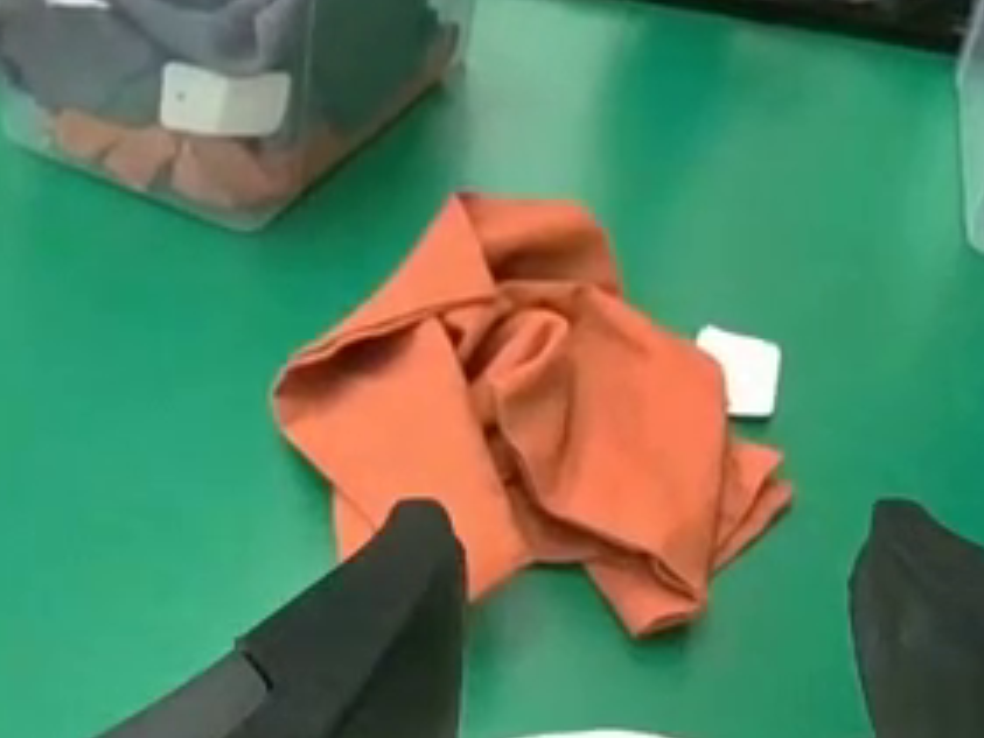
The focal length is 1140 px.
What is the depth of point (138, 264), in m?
0.49
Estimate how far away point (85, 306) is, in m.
0.47
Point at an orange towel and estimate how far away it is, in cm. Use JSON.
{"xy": [495, 393], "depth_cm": 39.9}
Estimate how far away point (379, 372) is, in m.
0.41
